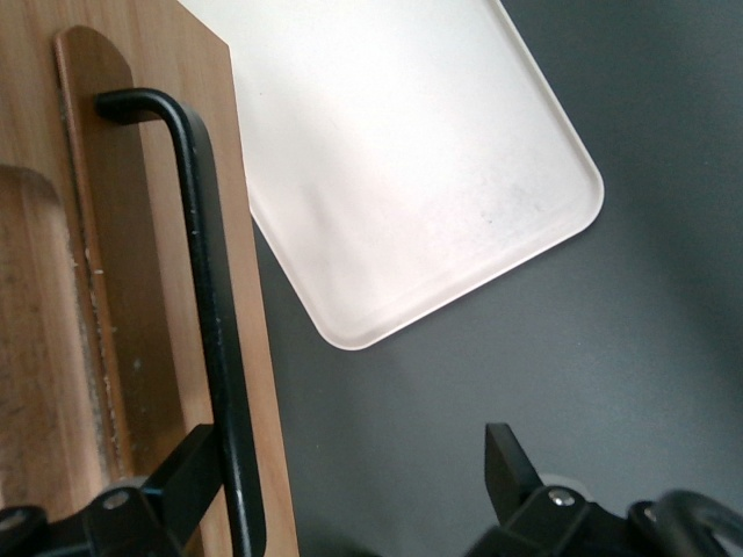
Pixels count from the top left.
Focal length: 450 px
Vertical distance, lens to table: 40.3 cm.
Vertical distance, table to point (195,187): 27.7 cm.
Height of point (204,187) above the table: 27.5 cm.
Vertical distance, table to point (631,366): 0.0 cm.
